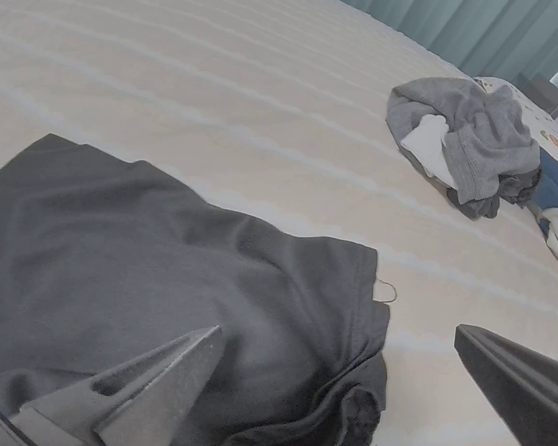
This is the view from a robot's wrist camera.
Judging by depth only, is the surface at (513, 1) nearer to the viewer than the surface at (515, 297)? No
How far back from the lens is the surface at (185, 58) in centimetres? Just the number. 29.4
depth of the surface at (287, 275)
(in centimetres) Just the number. 16.2
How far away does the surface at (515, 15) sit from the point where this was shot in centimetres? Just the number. 66.6
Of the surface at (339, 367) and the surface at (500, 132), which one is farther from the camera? surface at (500, 132)
